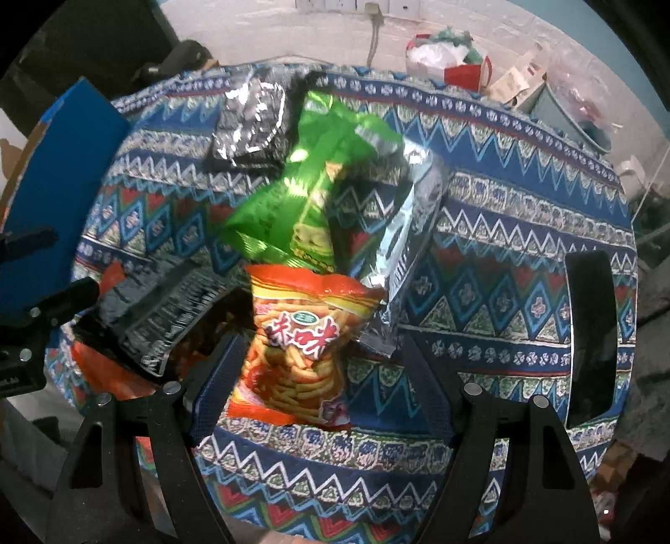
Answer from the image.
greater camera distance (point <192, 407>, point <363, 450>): Point <363, 450>.
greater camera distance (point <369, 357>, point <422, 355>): Point <369, 357>.
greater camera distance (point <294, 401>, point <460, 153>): Point <460, 153>.
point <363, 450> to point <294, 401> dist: 7 cm.
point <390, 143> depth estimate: 16 cm.
